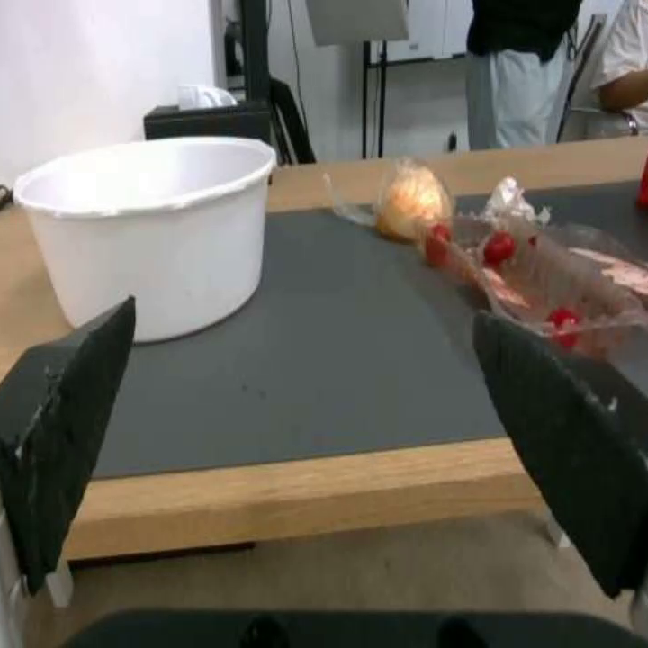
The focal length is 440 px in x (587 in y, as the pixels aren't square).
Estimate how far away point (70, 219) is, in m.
0.311
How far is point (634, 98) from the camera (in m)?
1.670
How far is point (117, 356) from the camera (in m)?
0.116
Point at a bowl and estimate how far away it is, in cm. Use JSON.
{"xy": [148, 229], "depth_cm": 31.1}
